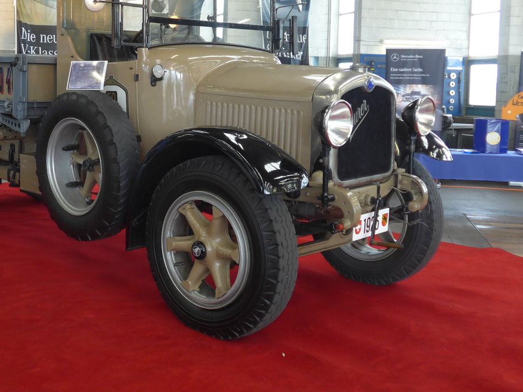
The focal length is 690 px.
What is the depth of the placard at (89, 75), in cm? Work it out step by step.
Edge pixels: (68, 75), (105, 75)
Real size ~ 25.9 cm
Apparent size = 105 - 68 = 37 px
Depth = focal length * real size / apparent size = 690 * 25.9 / 37 = 483.0 cm
